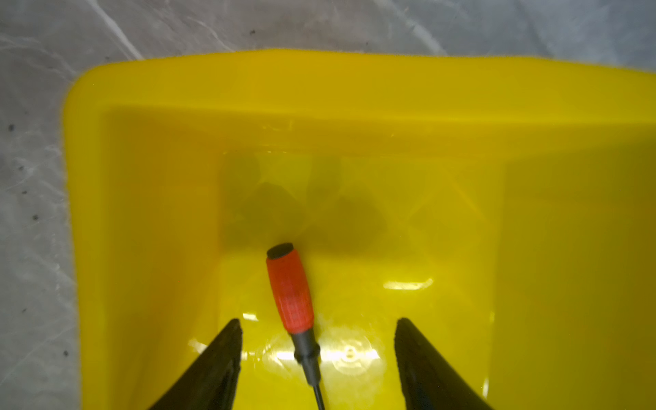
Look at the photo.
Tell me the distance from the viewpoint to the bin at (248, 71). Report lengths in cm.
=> Roughly 6.2 cm
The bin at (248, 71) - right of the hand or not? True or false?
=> False
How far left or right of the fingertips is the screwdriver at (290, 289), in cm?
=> 1.5 cm left
